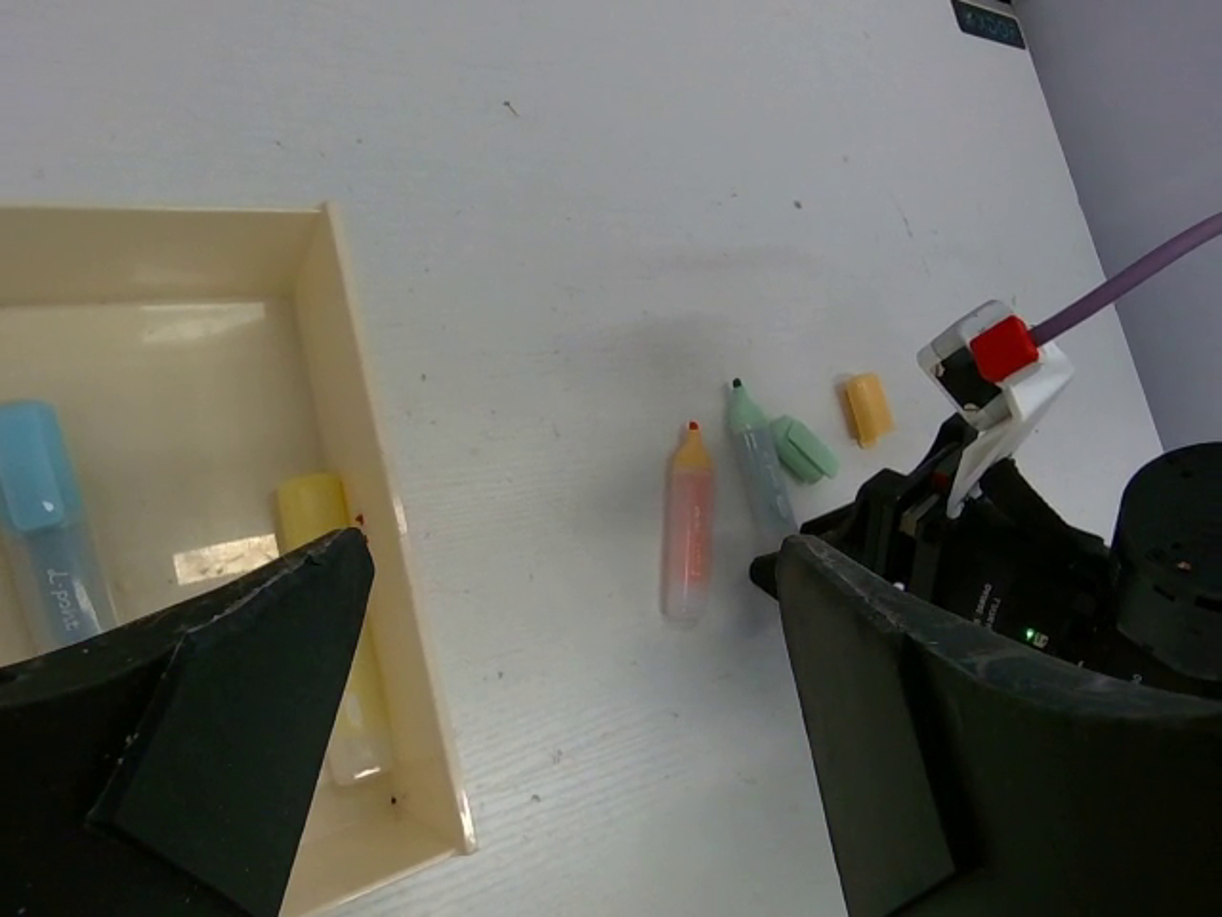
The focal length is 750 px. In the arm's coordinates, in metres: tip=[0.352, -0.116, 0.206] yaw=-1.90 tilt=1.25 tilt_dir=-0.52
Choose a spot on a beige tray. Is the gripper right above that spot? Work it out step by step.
Beige tray: pixel (188, 339)
Spot straight below the gripper: (404, 611)
Offset right in the picture ≈ -0.079 m
Offset up in the picture ≈ 0.107 m
Picture right, in the arm's axes = (cos(yaw), sin(yaw)) = (cos(-1.90), sin(-1.90)) = (-0.323, -0.946)
Picture up, in the arm's axes = (-sin(yaw), cos(yaw)) = (0.946, -0.323)
Move = offset right × picture right + offset up × picture up = -0.079 × (-0.323, -0.946) + 0.107 × (0.946, -0.323) = (0.127, 0.040) m
New position = tip + move = (0.352, -0.116) + (0.127, 0.040) = (0.479, -0.076) m
Distance to move = √(0.127² + 0.040²) = 0.133 m
Lined up (within 0.02 m)? 0.133 ≥ 0.02, so no
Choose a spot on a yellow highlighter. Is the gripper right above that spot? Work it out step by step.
Yellow highlighter: pixel (312, 501)
Spot straight below the gripper: (404, 611)
Offset right in the picture ≈ -0.027 m
Offset up in the picture ≈ 0.045 m
Picture right, in the arm's axes = (cos(yaw), sin(yaw)) = (cos(-1.90), sin(-1.90)) = (-0.323, -0.946)
Picture up, in the arm's axes = (-sin(yaw), cos(yaw)) = (0.946, -0.323)
Move = offset right × picture right + offset up × picture up = -0.027 × (-0.323, -0.946) + 0.045 × (0.946, -0.323) = (0.051, 0.011) m
New position = tip + move = (0.352, -0.116) + (0.051, 0.011) = (0.403, -0.105) m
Distance to move = √(0.051² + 0.011²) = 0.052 m
Lined up (within 0.02 m)? 0.052 ≥ 0.02, so no
